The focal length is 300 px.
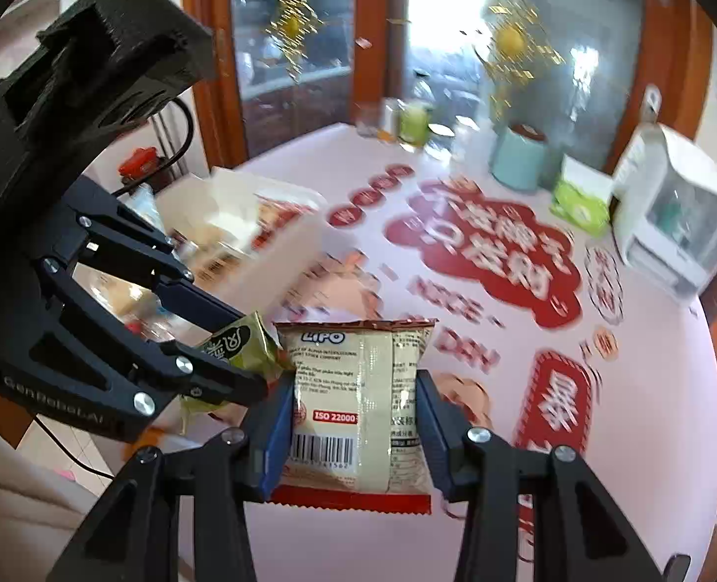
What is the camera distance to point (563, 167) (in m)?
0.491

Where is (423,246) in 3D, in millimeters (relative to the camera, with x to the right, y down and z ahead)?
(92, -64, 418)

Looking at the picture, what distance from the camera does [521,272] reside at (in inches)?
15.40

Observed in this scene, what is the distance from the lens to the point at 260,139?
128.4 centimetres

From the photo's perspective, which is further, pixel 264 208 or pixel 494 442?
pixel 264 208

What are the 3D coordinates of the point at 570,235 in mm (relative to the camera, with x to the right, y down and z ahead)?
(406, -110, 470)

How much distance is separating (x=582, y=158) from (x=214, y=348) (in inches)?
30.82

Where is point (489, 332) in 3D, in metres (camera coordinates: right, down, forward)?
(0.151, 0.047, 0.322)

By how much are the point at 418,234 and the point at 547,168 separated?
448mm

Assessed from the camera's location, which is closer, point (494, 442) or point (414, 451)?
point (494, 442)

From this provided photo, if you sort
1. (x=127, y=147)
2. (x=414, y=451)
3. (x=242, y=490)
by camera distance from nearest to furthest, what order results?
(x=242, y=490)
(x=414, y=451)
(x=127, y=147)

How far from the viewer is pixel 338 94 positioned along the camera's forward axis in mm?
1724

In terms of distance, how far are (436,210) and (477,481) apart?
0.469 meters

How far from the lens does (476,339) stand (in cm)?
31.6

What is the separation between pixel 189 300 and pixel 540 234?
53.5 cm

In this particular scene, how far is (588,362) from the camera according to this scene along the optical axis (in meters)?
0.293

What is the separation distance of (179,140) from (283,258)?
4.669 ft

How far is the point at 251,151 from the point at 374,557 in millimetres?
1351

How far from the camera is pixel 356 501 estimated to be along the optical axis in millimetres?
96

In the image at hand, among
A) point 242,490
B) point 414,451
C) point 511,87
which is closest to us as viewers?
point 242,490

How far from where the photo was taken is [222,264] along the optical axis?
1.016ft

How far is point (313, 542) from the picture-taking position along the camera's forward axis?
178mm

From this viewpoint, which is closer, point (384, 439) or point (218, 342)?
point (384, 439)
